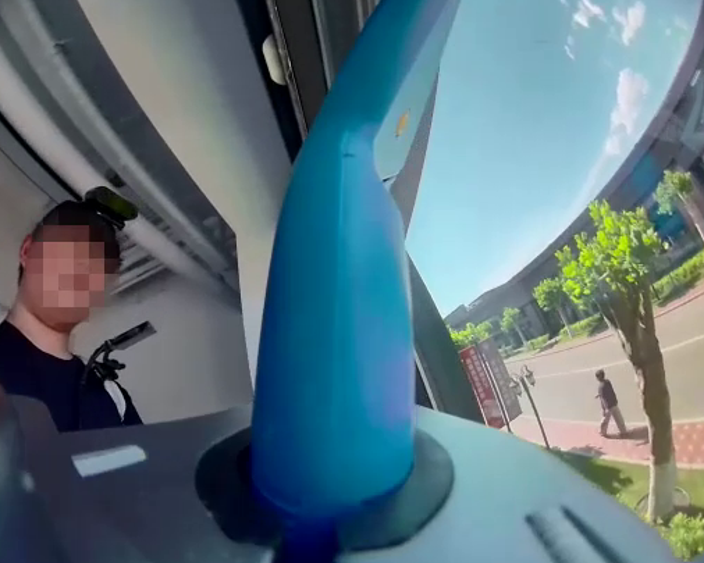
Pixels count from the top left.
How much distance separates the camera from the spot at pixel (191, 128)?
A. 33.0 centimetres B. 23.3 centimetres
A. 33.0 centimetres
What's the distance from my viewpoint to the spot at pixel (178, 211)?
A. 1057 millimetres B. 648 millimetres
B. 648 millimetres
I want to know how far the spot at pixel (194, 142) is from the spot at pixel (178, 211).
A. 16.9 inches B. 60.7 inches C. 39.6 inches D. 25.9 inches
A. 16.9 inches
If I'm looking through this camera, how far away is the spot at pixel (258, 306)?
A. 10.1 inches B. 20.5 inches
B. 20.5 inches
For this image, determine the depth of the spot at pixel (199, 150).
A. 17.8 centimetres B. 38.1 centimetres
B. 38.1 centimetres
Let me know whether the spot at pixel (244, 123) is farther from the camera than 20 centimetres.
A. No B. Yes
B. Yes
